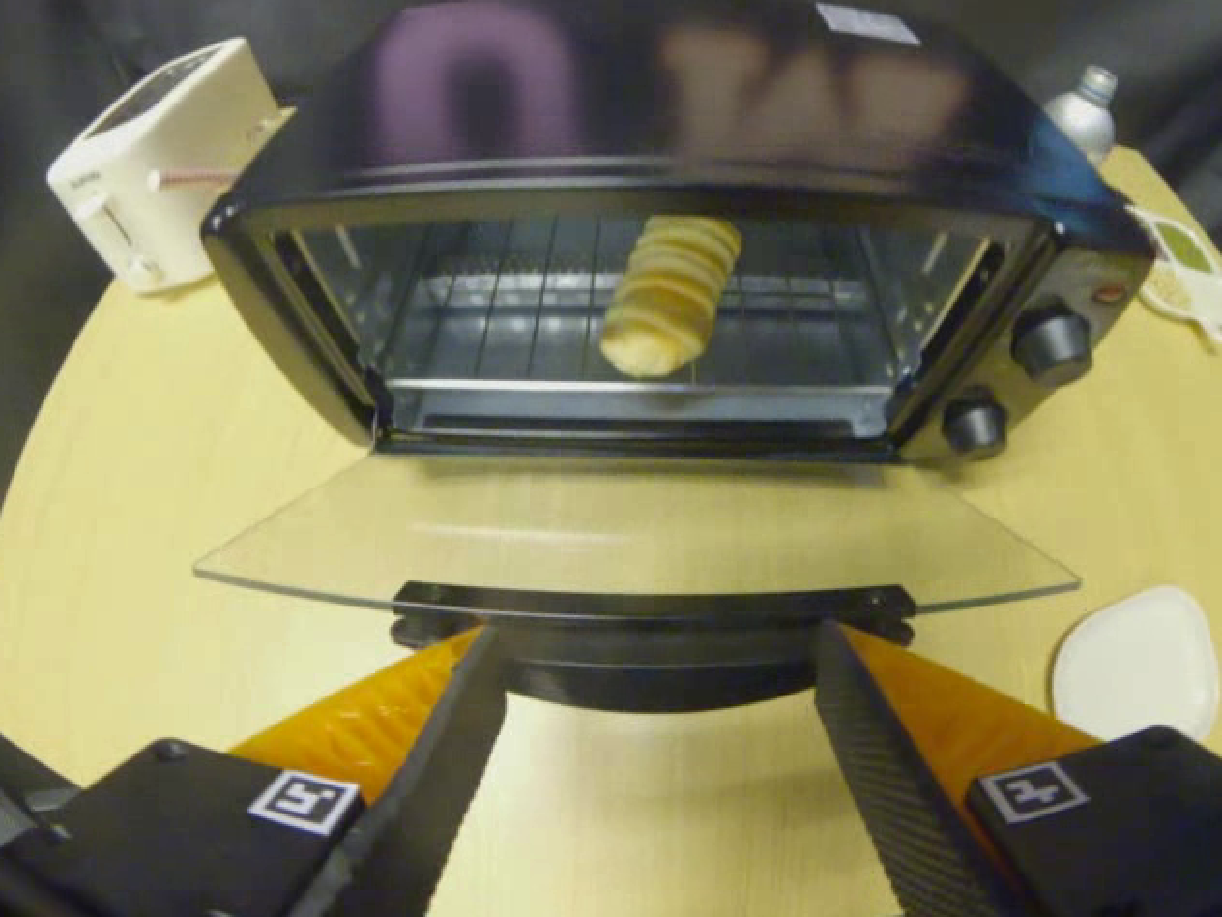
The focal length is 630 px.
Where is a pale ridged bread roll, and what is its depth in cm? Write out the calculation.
Pixel: (669, 295)
Edges: (621, 279), (716, 313)
Apparent size = √((716 − 621)² + (313 − 279)²) = 101 px
Real size ≈ 4.6 cm
Depth = focal length × real size ÷ apparent size = 630 × 4.6 ÷ 101 = 28.7 cm
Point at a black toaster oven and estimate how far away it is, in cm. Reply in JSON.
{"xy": [654, 128], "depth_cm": 18.7}
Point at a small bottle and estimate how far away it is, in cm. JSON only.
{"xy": [1083, 113], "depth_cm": 34.3}
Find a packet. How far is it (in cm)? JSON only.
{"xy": [1188, 273], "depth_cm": 44.9}
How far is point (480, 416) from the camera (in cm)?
30.6
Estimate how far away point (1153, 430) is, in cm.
37.2
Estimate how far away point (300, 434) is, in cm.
33.4
